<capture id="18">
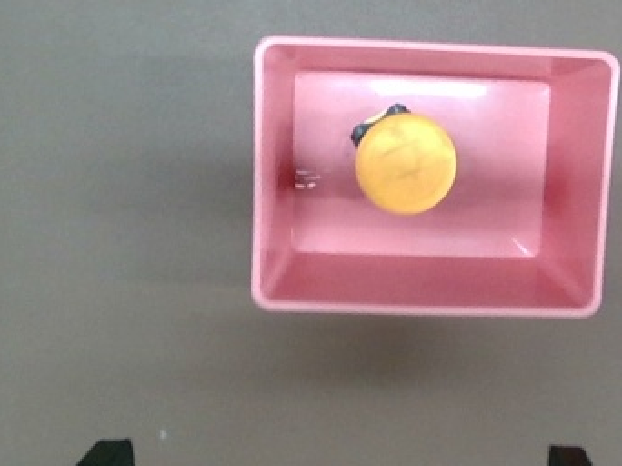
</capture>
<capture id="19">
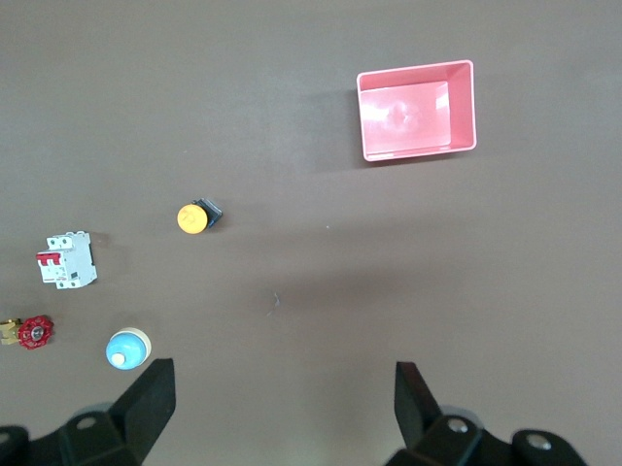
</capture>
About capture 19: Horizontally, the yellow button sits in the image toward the left.
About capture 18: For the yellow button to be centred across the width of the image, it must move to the left.
